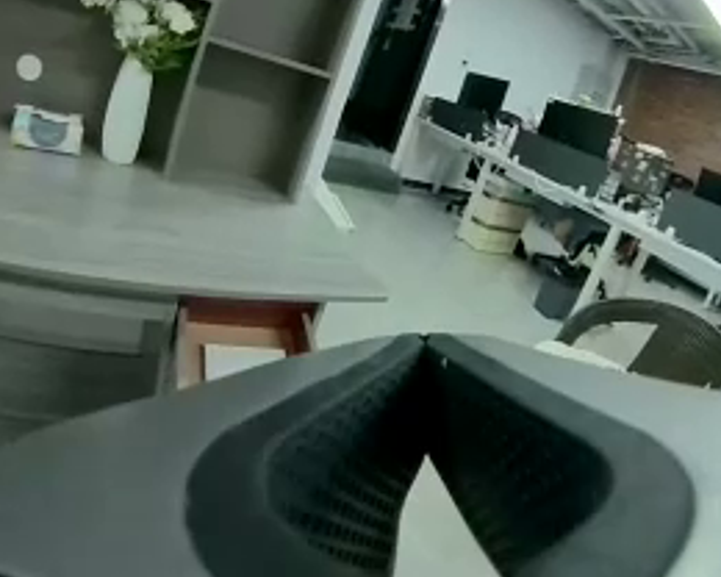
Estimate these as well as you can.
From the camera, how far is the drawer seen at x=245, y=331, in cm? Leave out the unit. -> 67.5
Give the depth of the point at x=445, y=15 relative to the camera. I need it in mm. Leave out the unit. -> 3261
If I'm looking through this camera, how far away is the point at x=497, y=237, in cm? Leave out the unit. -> 319.6
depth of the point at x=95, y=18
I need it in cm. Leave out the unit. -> 60.6
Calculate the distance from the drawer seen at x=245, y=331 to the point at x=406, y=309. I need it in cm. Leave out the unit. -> 152.1
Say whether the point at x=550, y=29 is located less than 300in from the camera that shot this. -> Yes.
